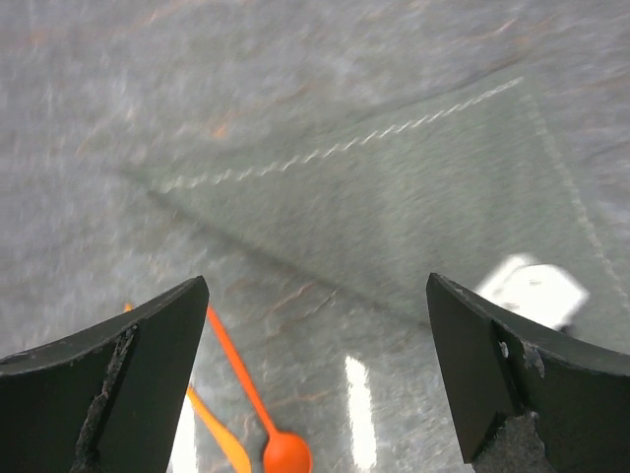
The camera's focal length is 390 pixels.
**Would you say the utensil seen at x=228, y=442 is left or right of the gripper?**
Left

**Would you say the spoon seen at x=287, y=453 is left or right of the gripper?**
Left

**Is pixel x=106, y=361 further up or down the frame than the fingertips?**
Down

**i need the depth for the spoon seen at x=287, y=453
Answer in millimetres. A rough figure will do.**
339 millimeters

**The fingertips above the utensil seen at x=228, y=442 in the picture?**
Yes

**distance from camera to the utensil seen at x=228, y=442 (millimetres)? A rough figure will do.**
336 millimeters

